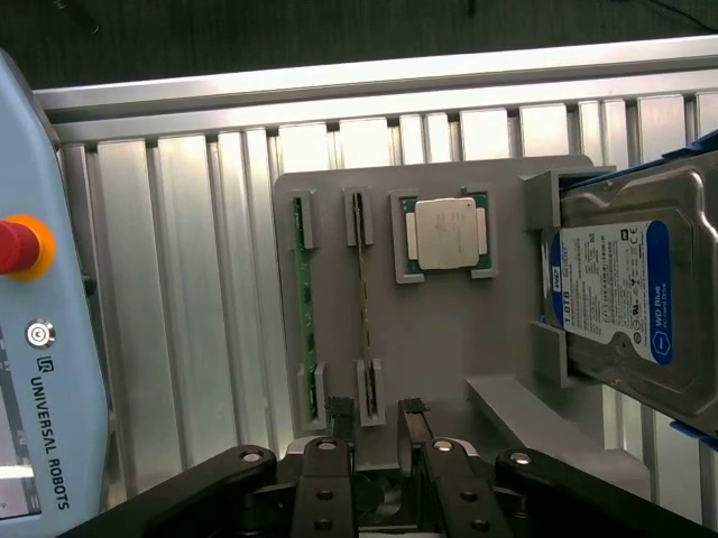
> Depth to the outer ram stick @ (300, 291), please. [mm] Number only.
266
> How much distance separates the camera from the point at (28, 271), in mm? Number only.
246
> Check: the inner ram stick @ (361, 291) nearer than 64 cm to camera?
Yes
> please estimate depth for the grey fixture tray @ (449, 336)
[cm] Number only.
29
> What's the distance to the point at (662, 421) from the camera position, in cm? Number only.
30
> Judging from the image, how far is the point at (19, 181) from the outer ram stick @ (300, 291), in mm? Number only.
169
